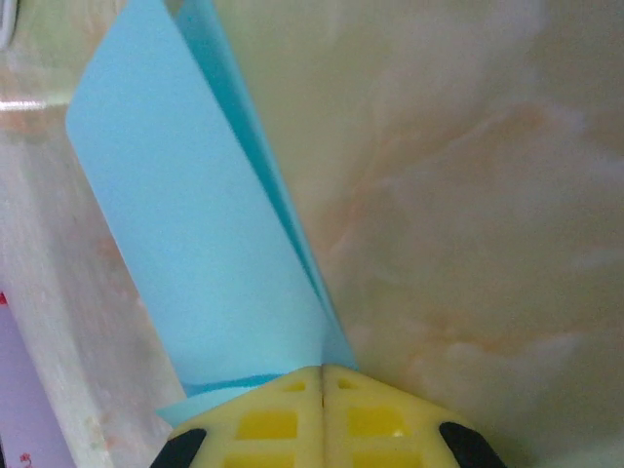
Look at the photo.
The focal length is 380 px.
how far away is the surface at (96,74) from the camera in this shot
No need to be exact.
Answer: It's about 5 inches away.
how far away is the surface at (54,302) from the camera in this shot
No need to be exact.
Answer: It's about 12 inches away.
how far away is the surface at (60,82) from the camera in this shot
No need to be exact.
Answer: It's about 6 inches away.
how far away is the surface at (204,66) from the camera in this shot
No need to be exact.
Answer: It's about 4 inches away.
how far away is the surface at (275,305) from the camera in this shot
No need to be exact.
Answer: It's about 4 inches away.
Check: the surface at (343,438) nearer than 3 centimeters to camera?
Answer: nope
